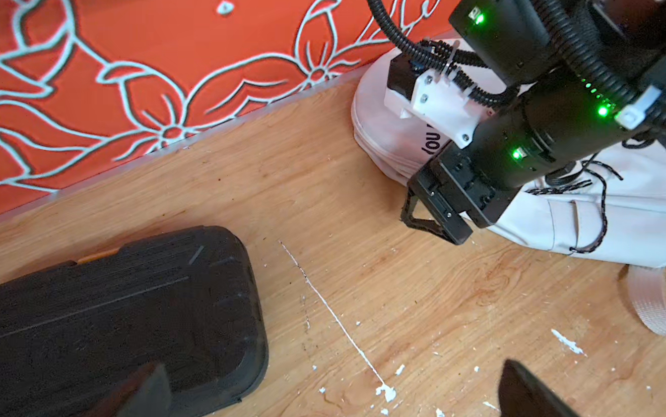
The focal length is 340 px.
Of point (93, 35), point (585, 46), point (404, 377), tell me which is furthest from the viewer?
point (93, 35)

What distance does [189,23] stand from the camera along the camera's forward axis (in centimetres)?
38.2

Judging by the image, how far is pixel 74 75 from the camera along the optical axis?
359 millimetres

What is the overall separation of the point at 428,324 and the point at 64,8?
45.4 cm

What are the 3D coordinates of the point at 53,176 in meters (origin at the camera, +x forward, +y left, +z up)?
(0.424, 0.354, 0.039)

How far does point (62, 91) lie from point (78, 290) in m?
0.217

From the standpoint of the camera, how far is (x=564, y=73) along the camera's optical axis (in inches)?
7.82

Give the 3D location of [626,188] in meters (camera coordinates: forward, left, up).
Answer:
(0.376, -0.323, 0.021)

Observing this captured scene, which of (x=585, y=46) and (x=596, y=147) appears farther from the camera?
(x=596, y=147)

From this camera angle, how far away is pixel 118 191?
1.371 ft

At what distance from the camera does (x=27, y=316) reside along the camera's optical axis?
10.82 inches

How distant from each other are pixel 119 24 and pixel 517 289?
1.602 feet

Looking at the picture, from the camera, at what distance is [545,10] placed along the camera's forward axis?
168 mm

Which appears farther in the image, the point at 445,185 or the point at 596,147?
the point at 445,185

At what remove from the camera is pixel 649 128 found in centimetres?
18.2

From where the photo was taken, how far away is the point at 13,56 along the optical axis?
1.054 feet

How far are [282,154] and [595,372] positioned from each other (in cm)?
38.7
